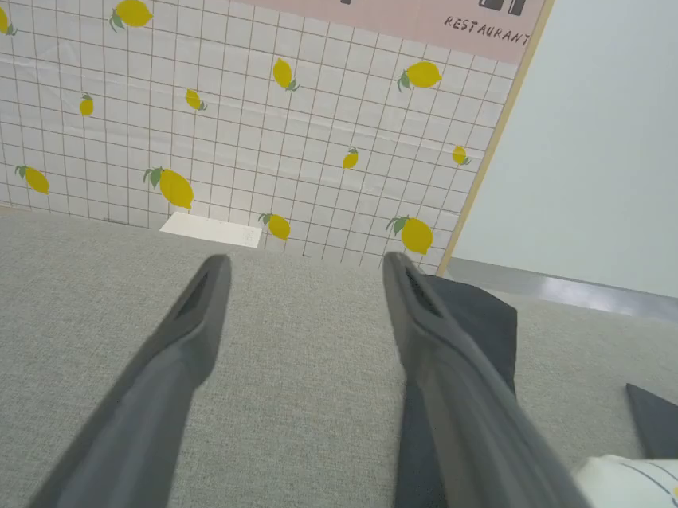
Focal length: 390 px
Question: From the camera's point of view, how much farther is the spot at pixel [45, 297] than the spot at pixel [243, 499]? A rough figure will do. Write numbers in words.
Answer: nine centimetres

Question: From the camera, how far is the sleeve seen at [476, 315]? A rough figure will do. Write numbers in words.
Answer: forty-one centimetres

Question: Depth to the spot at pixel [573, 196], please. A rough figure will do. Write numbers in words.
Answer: one hundred eighteen centimetres

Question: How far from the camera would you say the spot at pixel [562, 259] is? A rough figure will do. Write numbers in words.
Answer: one hundred twenty-eight centimetres

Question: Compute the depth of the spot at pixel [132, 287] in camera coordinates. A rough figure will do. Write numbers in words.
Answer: thirty-one centimetres

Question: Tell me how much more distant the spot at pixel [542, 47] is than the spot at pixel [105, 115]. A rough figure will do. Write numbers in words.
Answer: nineteen centimetres

